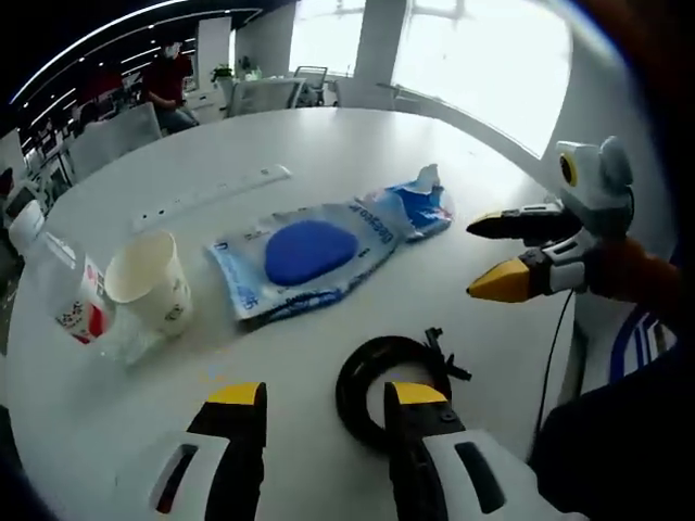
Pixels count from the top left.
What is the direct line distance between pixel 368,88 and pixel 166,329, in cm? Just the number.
150.3
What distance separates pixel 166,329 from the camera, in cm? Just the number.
16.6
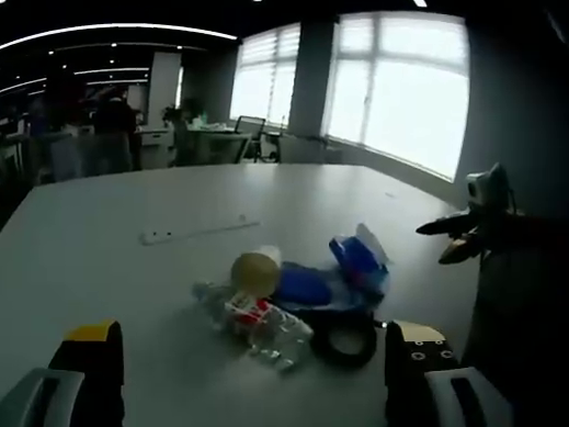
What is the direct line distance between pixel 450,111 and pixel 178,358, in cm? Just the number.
230.9
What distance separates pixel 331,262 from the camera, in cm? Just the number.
45.4
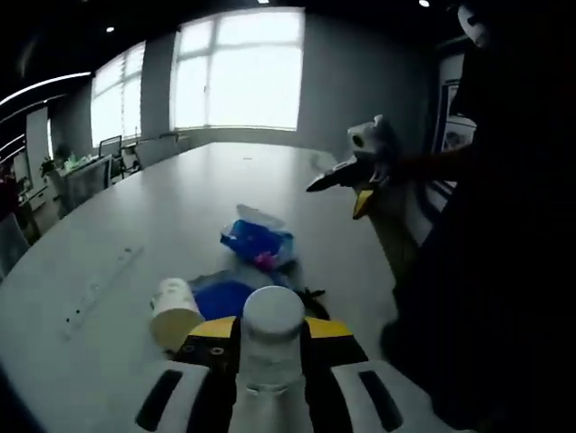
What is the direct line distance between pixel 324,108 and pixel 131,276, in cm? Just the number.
199.7
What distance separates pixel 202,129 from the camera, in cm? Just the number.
202.1
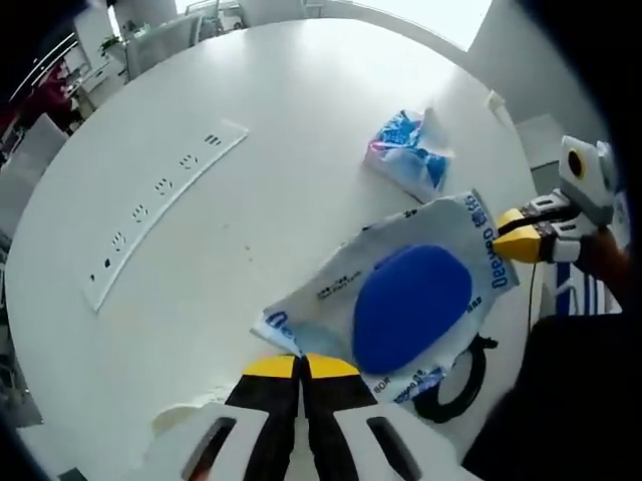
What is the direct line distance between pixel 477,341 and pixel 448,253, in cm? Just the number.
14.0
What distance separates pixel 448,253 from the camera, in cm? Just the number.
13.2
